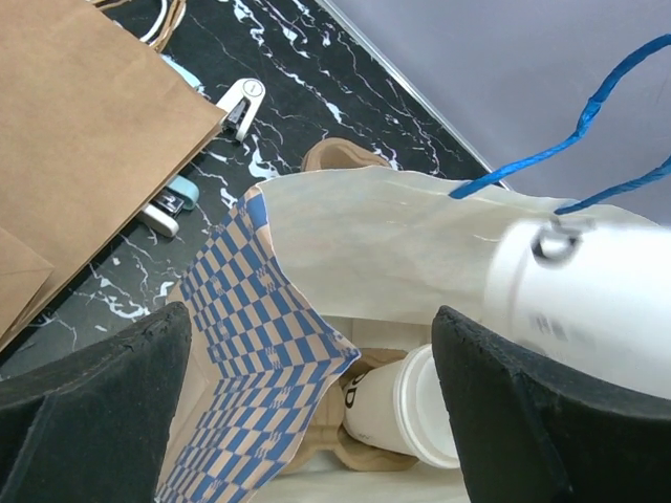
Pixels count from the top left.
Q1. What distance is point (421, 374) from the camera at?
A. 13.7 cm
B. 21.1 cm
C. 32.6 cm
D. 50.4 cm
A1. C

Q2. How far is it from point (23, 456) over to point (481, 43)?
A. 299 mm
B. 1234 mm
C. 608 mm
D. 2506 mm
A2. C

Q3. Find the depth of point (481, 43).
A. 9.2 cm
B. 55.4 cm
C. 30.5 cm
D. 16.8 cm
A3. B

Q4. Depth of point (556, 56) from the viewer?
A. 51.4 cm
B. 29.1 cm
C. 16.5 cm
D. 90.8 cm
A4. A

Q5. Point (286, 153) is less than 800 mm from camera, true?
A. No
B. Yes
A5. B

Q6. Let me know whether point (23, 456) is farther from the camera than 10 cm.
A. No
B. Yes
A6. A

